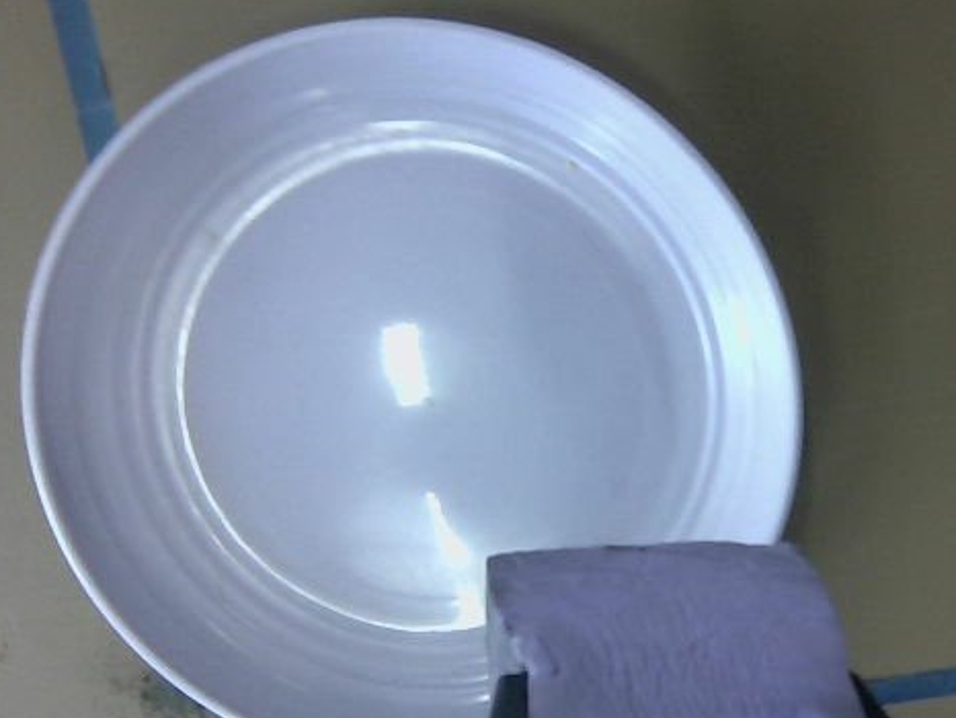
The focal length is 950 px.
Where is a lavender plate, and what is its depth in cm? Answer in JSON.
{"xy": [411, 384], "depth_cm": 26.5}
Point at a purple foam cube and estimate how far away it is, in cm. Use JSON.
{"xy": [675, 700], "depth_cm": 13.6}
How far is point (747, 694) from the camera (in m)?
0.137
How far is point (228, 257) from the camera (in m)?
0.251
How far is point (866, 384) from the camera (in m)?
0.274
